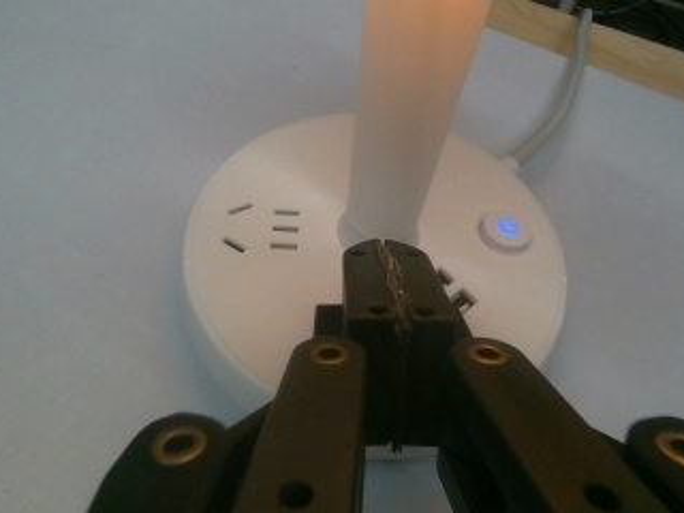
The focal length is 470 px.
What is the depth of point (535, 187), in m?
0.20
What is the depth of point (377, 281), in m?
0.09
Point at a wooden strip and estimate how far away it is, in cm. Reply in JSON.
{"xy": [682, 75], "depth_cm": 30.1}
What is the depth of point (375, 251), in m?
0.10
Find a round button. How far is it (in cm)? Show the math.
Pixel: (503, 229)
Endpoints: (479, 231), (531, 231)
Span in pixels = 531 - 479 = 52 px
Actual span ~ 1.6 cm
Distance from the camera = focal length * actual span / span in pixels = 470 * 1.6 / 52 = 14.5 cm
